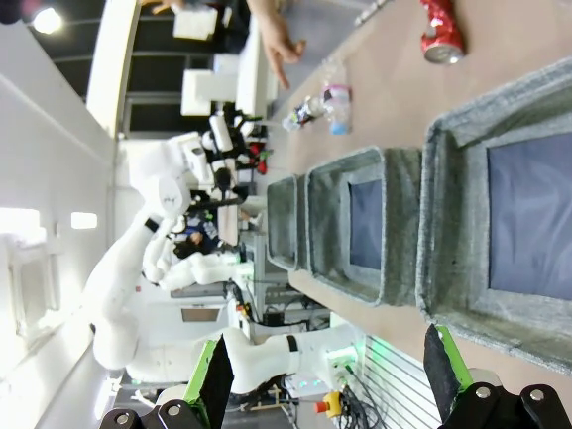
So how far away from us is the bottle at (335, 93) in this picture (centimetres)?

67.9 cm.

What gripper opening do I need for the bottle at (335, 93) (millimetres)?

56 mm.

